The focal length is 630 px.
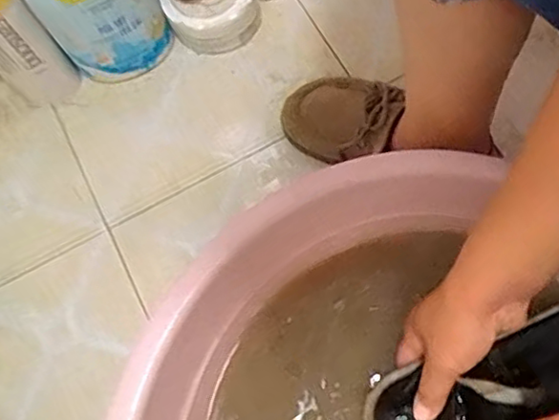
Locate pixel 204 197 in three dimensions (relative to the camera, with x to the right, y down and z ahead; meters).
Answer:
(-0.075, -0.016, 0.721)

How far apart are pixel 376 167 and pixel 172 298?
6.85 inches

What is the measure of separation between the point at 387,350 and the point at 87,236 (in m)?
0.345

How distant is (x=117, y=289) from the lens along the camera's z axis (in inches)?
26.90

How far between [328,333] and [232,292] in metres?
0.099

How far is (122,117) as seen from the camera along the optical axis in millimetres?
762

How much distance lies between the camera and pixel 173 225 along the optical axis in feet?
2.322

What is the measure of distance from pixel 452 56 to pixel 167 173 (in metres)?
0.389

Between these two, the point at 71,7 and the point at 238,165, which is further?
the point at 238,165

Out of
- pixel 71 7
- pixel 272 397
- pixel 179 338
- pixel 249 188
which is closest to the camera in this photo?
pixel 179 338

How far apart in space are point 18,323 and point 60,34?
286 millimetres

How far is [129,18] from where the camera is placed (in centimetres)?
70.1

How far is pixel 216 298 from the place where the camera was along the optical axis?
1.589ft

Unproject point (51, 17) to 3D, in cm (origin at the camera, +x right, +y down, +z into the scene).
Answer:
(-21.6, -19.0, 66.0)

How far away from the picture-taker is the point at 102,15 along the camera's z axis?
2.212 feet

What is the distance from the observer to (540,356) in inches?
16.93

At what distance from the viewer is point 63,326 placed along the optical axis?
685 mm

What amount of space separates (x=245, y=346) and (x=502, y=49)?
1.008ft

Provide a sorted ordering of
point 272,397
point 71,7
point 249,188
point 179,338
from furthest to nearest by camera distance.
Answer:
point 249,188, point 71,7, point 272,397, point 179,338

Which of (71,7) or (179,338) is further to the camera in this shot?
(71,7)

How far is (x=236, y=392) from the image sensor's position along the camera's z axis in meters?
0.525

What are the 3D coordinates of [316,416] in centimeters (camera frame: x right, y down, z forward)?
(3.3, 15.8, 51.2)

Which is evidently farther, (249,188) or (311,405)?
(249,188)
